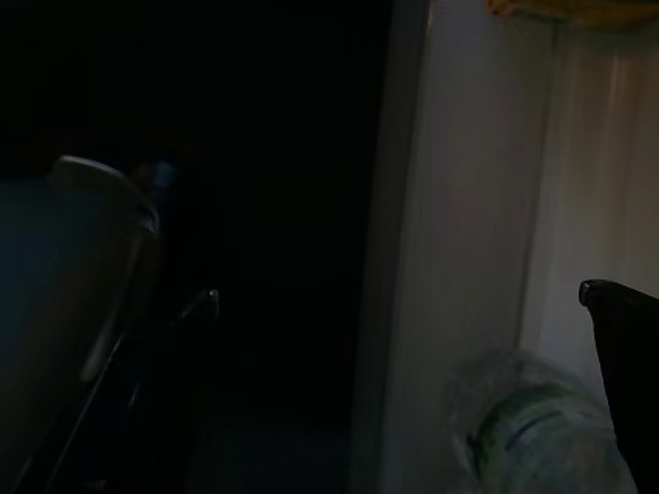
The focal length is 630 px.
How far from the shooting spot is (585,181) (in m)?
0.24

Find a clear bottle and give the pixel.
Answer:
[528,471]

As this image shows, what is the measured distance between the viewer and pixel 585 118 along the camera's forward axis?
23.4 centimetres

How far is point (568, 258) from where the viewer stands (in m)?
0.24

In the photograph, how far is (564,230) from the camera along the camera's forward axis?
0.24 m

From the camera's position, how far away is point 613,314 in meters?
0.10

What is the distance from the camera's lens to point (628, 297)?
0.313 ft

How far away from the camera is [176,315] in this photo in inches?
3.69

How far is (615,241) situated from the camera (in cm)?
23.5
